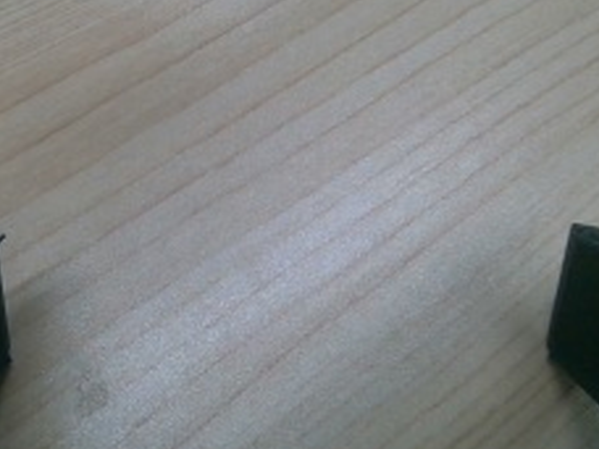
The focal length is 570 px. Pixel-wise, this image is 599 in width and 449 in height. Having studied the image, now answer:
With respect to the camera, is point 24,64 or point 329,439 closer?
point 329,439

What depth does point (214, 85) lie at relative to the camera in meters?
0.120

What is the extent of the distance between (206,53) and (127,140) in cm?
2.8

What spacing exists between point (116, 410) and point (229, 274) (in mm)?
30

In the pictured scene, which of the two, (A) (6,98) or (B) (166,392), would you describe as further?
(A) (6,98)

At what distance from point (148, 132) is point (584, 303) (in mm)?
81

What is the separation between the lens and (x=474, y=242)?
112 mm

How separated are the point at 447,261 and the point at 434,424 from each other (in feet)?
0.095

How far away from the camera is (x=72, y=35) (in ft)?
0.400

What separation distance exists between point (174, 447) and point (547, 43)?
0.382 feet

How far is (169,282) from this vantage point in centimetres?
10.1

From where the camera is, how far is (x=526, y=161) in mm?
121

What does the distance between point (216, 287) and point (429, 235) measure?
0.041 m

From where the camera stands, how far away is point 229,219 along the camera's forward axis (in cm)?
10.7

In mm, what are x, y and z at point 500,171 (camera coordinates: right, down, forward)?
(39, -10, 119)

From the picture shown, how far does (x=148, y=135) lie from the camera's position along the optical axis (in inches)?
4.46

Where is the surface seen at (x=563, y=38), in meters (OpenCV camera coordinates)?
(0.059, -0.042, 0.137)

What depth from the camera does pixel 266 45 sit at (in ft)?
0.415

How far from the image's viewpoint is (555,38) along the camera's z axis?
13.7 cm

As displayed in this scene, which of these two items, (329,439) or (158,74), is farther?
(158,74)

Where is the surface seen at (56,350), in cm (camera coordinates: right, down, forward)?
(-4.2, 2.2, 9.3)
